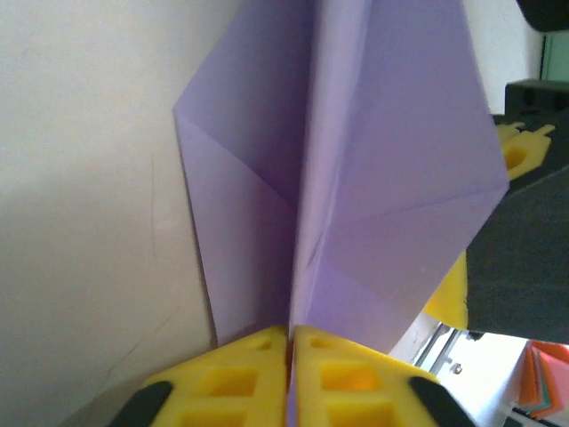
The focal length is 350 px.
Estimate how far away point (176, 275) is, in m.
0.083
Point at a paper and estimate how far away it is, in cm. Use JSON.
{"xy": [342, 157], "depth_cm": 9.2}
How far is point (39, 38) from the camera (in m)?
0.056
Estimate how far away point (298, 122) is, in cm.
9.2
